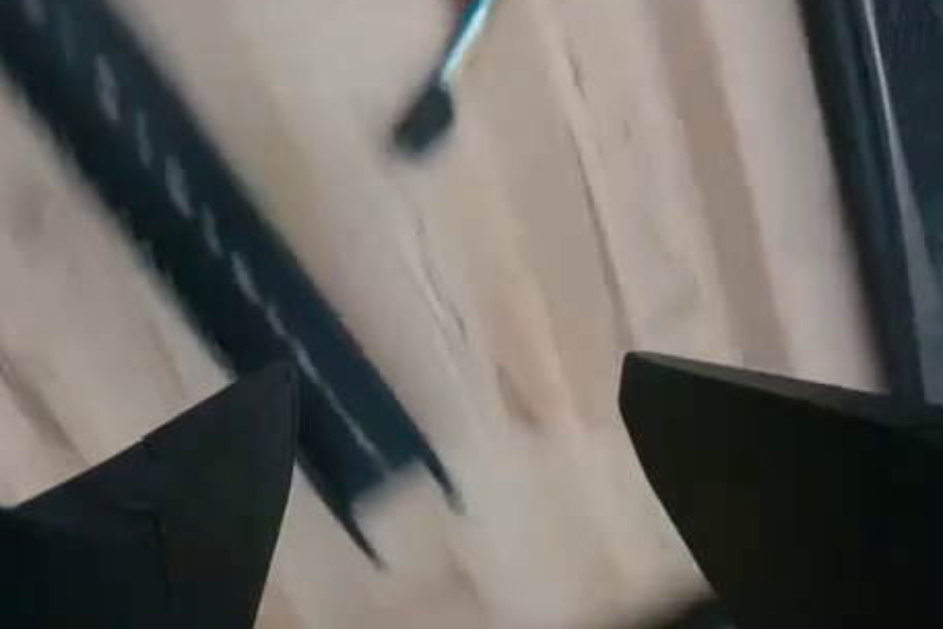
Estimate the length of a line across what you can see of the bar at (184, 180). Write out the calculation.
Physical size ≈ 5.3 cm
Edge pixels: (123, 226), (219, 154)
Apparent size = √((219 − 123)² + (226 − 154)²) = 120 px
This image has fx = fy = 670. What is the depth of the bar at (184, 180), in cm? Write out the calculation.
Distance from the camera = focal length × physical size / apparent size = 670 × 5.3 / 120 = 29.6 cm
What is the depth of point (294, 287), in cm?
31.6
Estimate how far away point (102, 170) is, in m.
0.291
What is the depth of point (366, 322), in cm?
32.6
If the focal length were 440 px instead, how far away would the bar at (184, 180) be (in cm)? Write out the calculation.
Distance from the camera = focal length × physical size / apparent size = 440 × 5.3 / 120 = 19.4 cm
